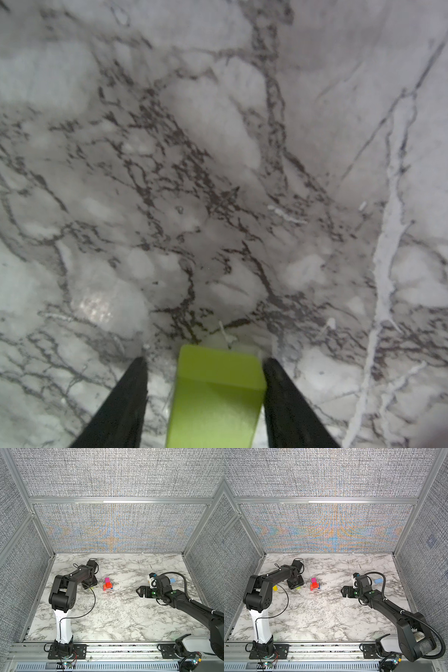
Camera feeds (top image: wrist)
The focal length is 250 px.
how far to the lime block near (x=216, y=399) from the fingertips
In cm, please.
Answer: Roughly 1.6 cm.
